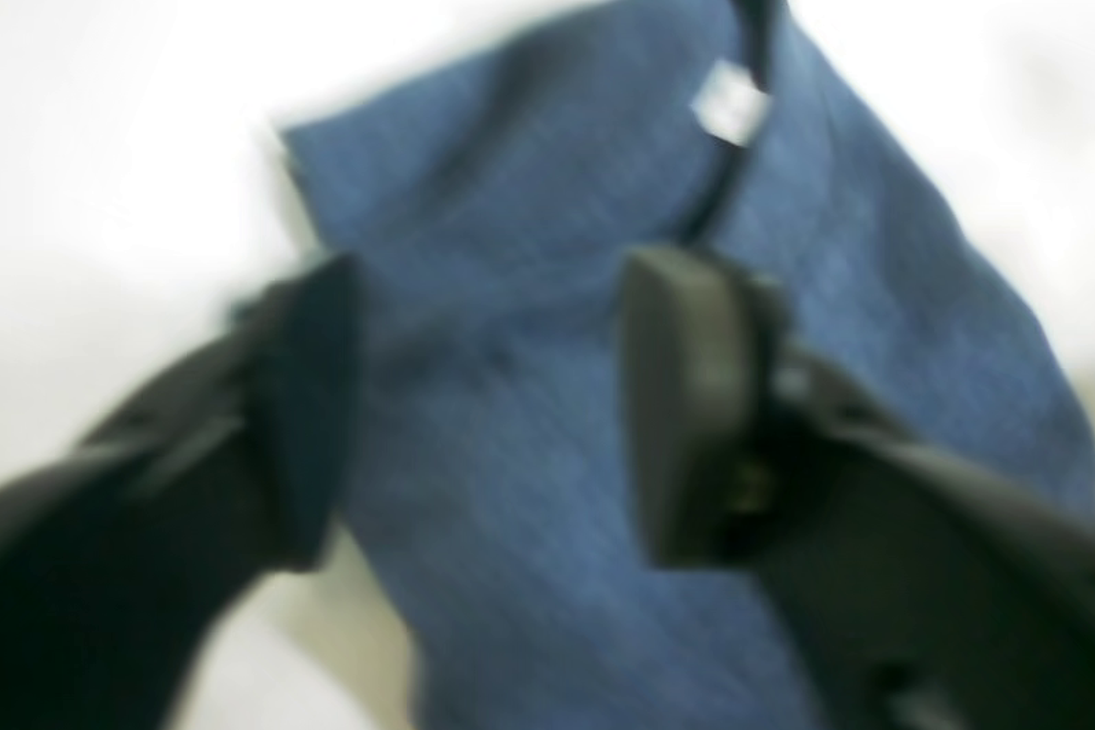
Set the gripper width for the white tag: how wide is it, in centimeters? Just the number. 1.9
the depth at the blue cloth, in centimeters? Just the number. 20.2
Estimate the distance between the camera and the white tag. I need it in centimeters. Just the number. 20.8
